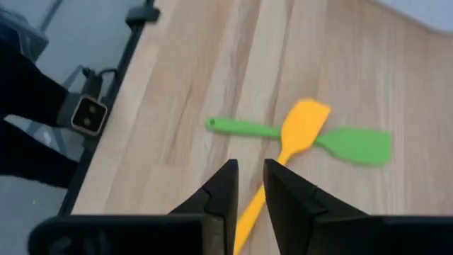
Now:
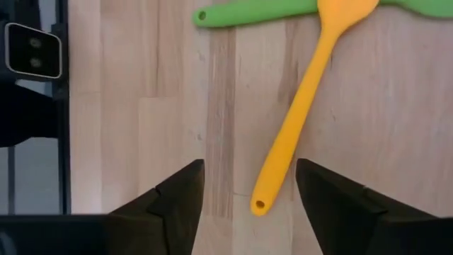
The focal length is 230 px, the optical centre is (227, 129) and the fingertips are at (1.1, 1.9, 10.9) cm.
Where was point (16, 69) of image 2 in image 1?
[74, 123]
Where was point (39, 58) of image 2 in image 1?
[90, 119]
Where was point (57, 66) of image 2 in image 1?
[98, 126]
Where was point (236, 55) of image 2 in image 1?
[228, 151]
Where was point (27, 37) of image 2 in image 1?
[89, 106]
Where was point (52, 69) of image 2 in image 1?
[95, 127]
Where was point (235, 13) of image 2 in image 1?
[233, 126]
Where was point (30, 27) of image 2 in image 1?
[93, 99]
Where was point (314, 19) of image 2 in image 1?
[278, 143]
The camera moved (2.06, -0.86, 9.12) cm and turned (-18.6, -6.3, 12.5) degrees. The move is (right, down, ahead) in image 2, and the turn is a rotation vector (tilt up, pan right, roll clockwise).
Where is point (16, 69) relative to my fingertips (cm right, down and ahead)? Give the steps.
In image 1: (74, 123)
Lens distortion: small
Without the rotation = (74, 123) rotated by (18.6, 6.3, -12.5) degrees = (97, 79)
Shift in x = 97 - 16 = 81 px
Pixels from centre = 97 - 227 = -130 px
Depth = (focal length * move right - pixels from centre * move ahead) / shift = (230 * 2.06 - (-130) * 9.12) / 81 = (473.8 - (-1185.6)) / 81 = 1659.4 / 81 = 20.5 cm
Right of the camera ~ -19.1 cm
Down from the camera ~ -5.4 cm
From the fingertips = (right, down, depth) - fingertips = (-19.1, -5.4, 20.5) - (1.1, 1.9, 10.9) = (-20.2, -7.3, 9.6) cm
Is that point where the fingertips would close? no
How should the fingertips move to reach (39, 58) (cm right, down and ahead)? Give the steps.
In image 1: (90, 119)
Lens distortion: small
Without the rotation = (90, 119) rotated by (18.6, 6.3, -12.5) degrees = (110, 72)
Shift in x = 110 - 39 = 71 px
Pixels from centre = 110 - 227 = -117 px
Depth = (focal length * move right - pixels from centre * move ahead) / shift = (230 * 2.06 - (-117) * 9.12) / 71 = (473.8 - (-1067.04)) / 71 = 1540.84 / 71 = 21.7 cm
Right of the camera ~ -18.0 cm
Down from the camera ~ -6.8 cm
From the fingertips = (right, down, depth) - fingertips = (-18.0, -6.8, 21.7) - (1.1, 1.9, 10.9) = (-19.1, -8.7, 10.8) cm
Is that point where the fingertips would close? no
